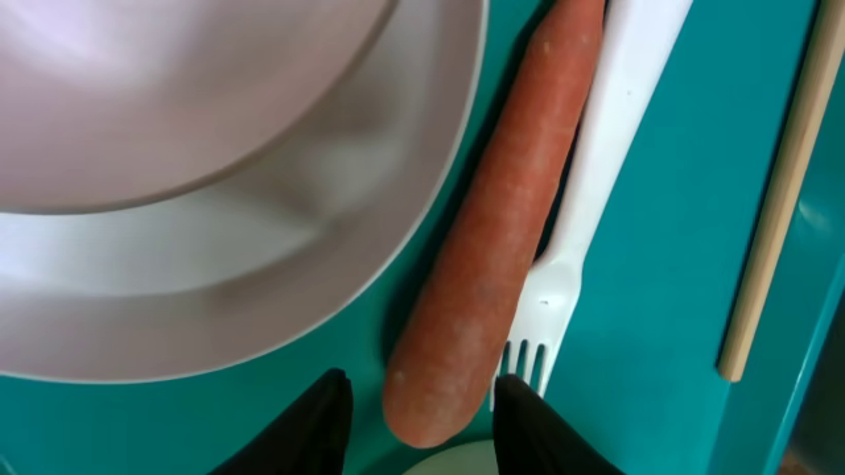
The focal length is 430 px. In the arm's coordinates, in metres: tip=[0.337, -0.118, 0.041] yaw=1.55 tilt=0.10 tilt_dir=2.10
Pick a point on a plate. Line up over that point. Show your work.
Plate: at (156, 290)
Where the gripper would land: (412, 322)
Offset right in the picture ≈ -0.074 m
Offset up in the picture ≈ 0.005 m
Picture right, in the arm's axes = (cos(yaw), sin(yaw)) = (cos(1.55), sin(1.55)) = (0.021, 1.000)
Picture up, in the arm's axes = (-sin(yaw), cos(yaw)) = (-1.000, 0.021)
Move = offset right · picture right + offset up · picture up = -0.074 · (0.021, 1.000) + 0.005 · (-1.000, 0.021) = (-0.007, -0.074) m
New position = tip + move = (0.337, -0.118) + (-0.007, -0.074) = (0.330, -0.192) m
Distance to move = √((-0.007)² + (-0.074)²) = 0.074 m
Already lined up (within 0.02 m)? 0.074 ≥ 0.02, so no
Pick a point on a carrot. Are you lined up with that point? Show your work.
Carrot: at (444, 358)
Where the gripper would land: (412, 322)
Offset right in the picture ≈ 0.008 m
Offset up in the picture ≈ -0.007 m
Picture right, in the arm's axes = (cos(yaw), sin(yaw)) = (cos(1.55), sin(1.55)) = (0.021, 1.000)
Picture up, in the arm's axes = (-sin(yaw), cos(yaw)) = (-1.000, 0.021)
Move = offset right · picture right + offset up · picture up = 0.008 · (0.021, 1.000) + (-0.007) · (-1.000, 0.021) = (0.007, 0.008) m
New position = tip + move = (0.337, -0.118) + (0.007, 0.008) = (0.344, -0.110) m
Distance to move = √(0.007² + 0.008²) = 0.011 m
Lined up (within 0.02 m)? 0.011 < 0.02, so yes
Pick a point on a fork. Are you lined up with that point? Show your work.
Fork: at (643, 21)
Where the gripper would land: (412, 322)
Offset right in the picture ≈ 0.053 m
Offset up in the picture ≈ 0.076 m
Picture right, in the arm's axes = (cos(yaw), sin(yaw)) = (cos(1.55), sin(1.55)) = (0.021, 1.000)
Picture up, in the arm's axes = (-sin(yaw), cos(yaw)) = (-1.000, 0.021)
Move = offset right · picture right + offset up · picture up = 0.053 · (0.021, 1.000) + 0.076 · (-1.000, 0.021) = (-0.075, 0.055) m
New position = tip + move = (0.337, -0.118) + (-0.075, 0.055) = (0.262, -0.063) m
Distance to move = √((-0.075)² + 0.055²) = 0.093 m
Lined up (within 0.02 m)? 0.093 ≥ 0.02, so no
